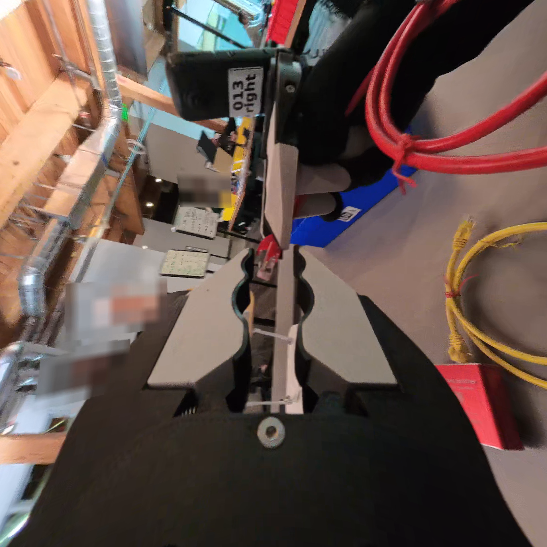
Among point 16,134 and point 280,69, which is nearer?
point 280,69

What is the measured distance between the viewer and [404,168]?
341mm

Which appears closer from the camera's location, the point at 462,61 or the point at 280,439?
the point at 280,439

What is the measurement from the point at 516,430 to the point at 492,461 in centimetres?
3.9

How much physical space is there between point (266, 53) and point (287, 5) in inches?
62.19

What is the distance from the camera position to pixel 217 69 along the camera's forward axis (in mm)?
180

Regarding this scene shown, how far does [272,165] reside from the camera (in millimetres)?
144

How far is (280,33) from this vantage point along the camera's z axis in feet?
4.227

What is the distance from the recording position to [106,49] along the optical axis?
3.007 meters

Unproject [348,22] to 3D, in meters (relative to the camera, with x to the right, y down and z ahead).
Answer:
(0.809, -2.705, 2.474)

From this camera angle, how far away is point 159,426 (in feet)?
0.165

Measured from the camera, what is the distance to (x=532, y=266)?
206mm

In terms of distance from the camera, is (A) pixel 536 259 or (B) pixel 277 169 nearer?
(B) pixel 277 169

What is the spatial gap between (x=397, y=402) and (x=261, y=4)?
7471mm

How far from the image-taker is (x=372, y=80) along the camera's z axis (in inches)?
5.20

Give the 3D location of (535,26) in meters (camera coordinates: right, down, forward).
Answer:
(0.275, -0.259, 0.241)

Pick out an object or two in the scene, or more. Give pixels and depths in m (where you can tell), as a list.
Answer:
- red box (479, 405): 0.198 m
- red twist tie (402, 148)
- red plug (267, 251): 0.144 m

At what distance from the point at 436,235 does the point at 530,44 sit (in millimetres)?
209
